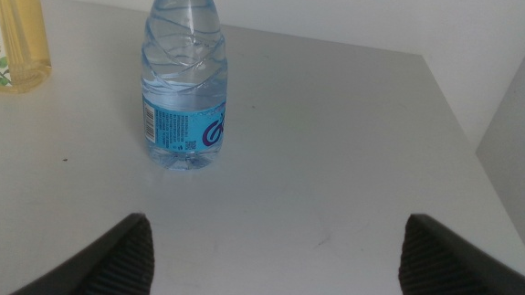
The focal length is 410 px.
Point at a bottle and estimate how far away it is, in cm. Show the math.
Position in the image: (183, 76)
Edges: (142, 68), (226, 68)
Size in the image = 226 - 142 = 84 px
True size ≈ 6.3 cm
Distance = focal length * true size / size in the image = 410 * 6.3 / 84 = 30.8 cm
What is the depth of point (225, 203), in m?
0.321
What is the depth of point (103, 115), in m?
0.399
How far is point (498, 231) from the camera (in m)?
0.335
